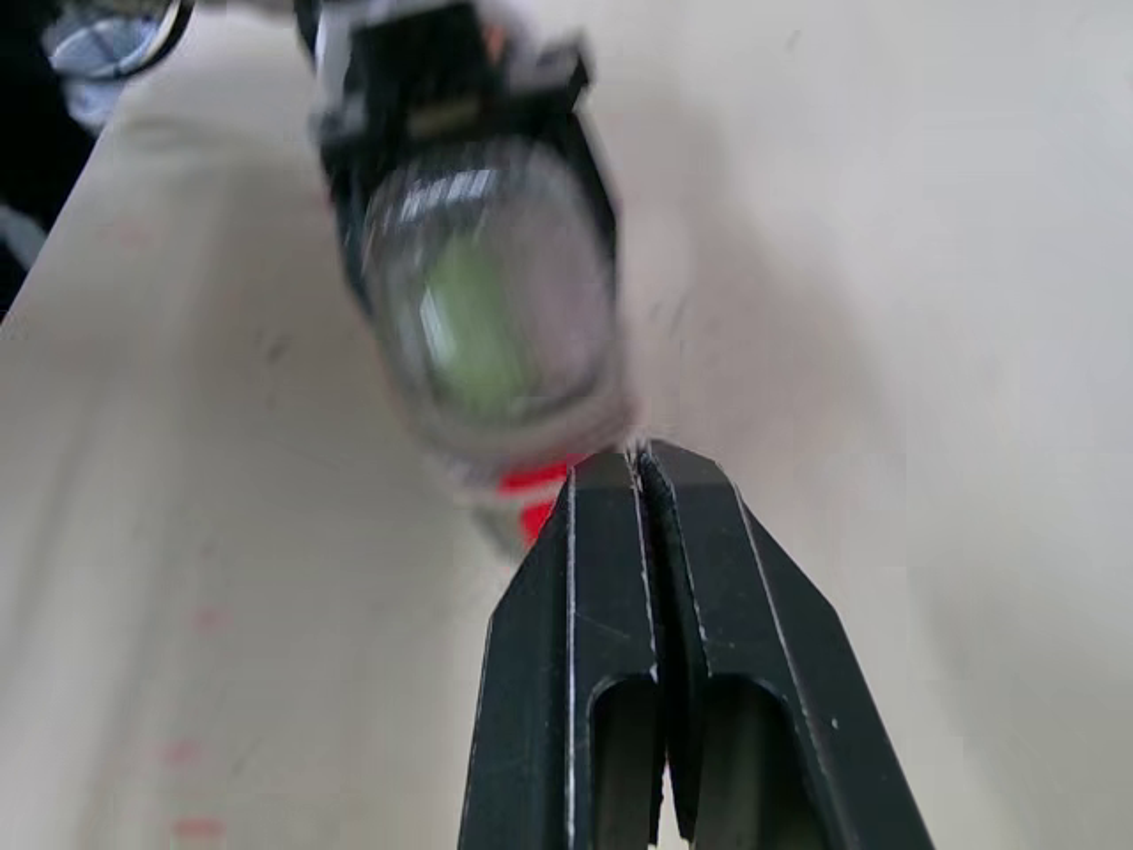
Prompt: longest dimension the green soap bar
Use centimetres. A rough figure will do.
Response: 3

